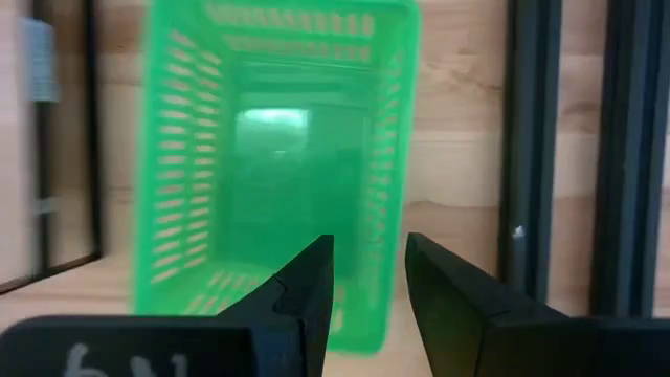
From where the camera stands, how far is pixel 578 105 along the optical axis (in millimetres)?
189

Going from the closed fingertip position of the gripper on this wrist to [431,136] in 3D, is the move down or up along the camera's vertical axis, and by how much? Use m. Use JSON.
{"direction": "up", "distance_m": 0.048}

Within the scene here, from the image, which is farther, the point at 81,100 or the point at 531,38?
the point at 81,100

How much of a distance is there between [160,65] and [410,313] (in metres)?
0.187

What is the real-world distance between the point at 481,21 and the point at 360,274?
6.19 inches

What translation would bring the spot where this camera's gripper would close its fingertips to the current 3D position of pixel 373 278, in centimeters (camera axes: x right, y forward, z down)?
(0.6, 5.8, 2.5)

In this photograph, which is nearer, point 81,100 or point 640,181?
point 640,181

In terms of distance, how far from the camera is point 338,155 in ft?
0.650

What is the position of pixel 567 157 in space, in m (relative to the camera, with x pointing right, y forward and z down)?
(0.130, 0.192, -0.018)

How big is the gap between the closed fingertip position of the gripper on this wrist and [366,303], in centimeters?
7.3

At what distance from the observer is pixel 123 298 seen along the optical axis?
0.698ft

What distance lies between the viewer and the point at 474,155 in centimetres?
19.5

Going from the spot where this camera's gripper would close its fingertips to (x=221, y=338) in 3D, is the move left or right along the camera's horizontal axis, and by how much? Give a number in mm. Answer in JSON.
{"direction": "left", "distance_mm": 23}

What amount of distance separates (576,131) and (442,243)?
0.098 metres

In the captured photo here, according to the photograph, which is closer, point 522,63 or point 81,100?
point 522,63

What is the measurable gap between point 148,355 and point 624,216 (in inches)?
8.72

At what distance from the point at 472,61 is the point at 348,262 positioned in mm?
135

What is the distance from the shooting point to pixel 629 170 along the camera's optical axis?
6.88 inches

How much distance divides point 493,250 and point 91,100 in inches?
10.13

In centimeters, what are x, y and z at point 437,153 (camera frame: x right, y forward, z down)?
(5.5, 19.5, -2.0)

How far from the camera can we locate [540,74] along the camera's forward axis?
0.177m

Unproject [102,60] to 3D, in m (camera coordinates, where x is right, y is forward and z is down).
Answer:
(-0.142, 0.200, -0.077)

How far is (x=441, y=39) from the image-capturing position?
7.47 inches

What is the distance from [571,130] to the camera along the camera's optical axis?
0.625 feet

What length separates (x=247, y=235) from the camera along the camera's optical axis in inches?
7.97
